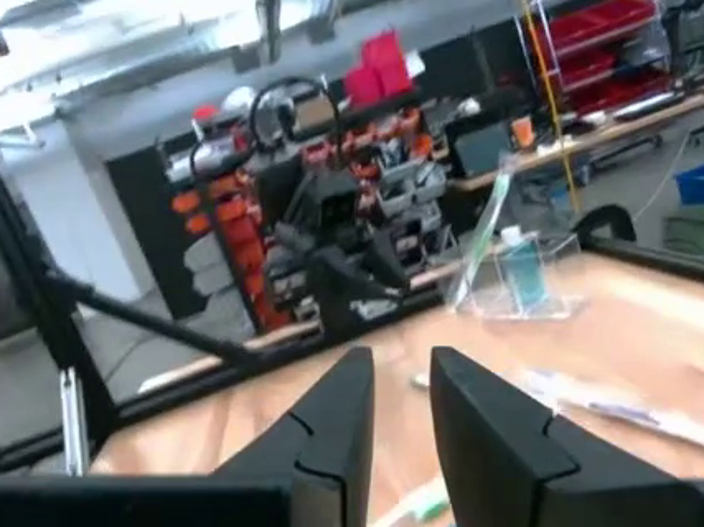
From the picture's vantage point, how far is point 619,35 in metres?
4.35

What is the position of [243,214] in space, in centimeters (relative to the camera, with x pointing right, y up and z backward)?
(-54.8, 24.3, -269.1)

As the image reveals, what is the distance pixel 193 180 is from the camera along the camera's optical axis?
2721mm

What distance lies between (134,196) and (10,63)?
1.32 m

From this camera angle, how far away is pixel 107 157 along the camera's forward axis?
471.0 cm

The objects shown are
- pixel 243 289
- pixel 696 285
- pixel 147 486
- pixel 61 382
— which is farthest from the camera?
pixel 243 289

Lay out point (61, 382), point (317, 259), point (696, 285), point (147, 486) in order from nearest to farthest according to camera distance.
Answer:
point (147, 486)
point (317, 259)
point (696, 285)
point (61, 382)

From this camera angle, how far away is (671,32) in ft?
9.51

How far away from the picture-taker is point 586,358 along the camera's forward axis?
49.3 cm

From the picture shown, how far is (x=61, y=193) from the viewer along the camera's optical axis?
15.663 ft

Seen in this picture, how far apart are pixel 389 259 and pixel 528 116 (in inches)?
97.94

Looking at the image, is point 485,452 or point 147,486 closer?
point 147,486

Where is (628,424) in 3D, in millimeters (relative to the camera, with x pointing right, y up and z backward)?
(203, -118, -386)

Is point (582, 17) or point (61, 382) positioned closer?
point (61, 382)

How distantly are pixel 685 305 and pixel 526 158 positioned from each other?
1.93 m

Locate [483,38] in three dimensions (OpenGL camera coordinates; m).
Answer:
(1.205, 2.054, -4.912)

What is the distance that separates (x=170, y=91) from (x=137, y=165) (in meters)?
0.77

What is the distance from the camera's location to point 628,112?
2395 mm

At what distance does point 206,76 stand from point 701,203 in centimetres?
391.2

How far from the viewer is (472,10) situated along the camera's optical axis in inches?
193.77

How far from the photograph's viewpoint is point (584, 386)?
447 mm

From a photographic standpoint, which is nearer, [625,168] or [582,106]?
[582,106]

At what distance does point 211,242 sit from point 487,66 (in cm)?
336.5
